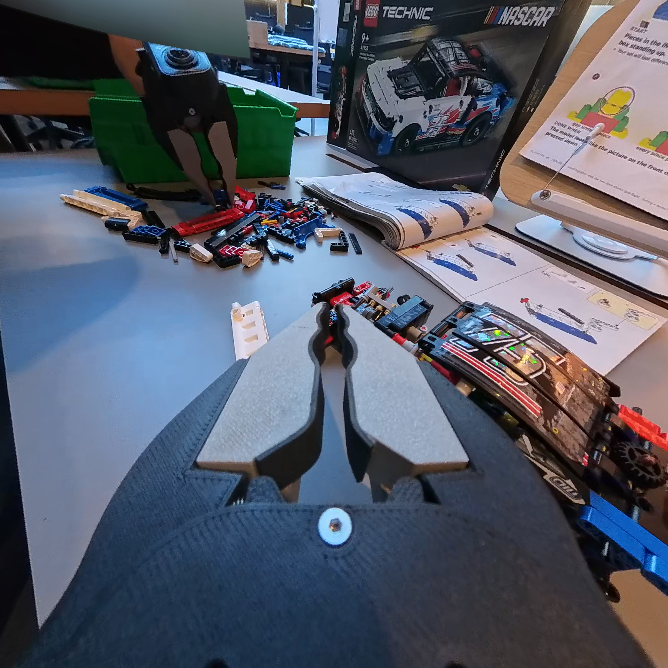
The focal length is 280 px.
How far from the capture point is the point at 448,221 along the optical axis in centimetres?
38.5

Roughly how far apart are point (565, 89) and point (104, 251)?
0.590 metres

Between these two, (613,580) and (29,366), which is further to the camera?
(29,366)

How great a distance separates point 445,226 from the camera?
1.262 feet

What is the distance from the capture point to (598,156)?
1.128 ft

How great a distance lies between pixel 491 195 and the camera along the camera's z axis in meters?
0.524

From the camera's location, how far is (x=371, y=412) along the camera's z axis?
0.252 feet

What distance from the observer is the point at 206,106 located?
0.998 feet

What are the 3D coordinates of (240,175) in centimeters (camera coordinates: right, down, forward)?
(-16.3, -27.6, 48.9)

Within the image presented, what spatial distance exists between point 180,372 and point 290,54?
3590 mm

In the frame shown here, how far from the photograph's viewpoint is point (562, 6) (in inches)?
13.42

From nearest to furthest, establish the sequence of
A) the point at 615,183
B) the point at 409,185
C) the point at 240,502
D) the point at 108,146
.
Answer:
the point at 240,502 < the point at 615,183 < the point at 108,146 < the point at 409,185

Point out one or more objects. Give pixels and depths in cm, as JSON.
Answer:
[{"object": "partly built car model", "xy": [506, 361], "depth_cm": 15.3}, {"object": "white panel", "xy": [249, 328], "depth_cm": 23.8}, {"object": "open instruction booklet", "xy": [415, 209], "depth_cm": 37.0}, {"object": "green bin", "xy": [263, 144], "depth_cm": 46.8}]

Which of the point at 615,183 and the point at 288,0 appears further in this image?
the point at 288,0

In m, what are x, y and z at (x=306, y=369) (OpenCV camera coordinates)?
(-0.009, 0.012, 0.092)

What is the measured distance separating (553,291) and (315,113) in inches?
29.83

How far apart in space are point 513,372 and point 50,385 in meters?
0.289

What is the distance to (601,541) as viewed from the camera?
12.1 cm
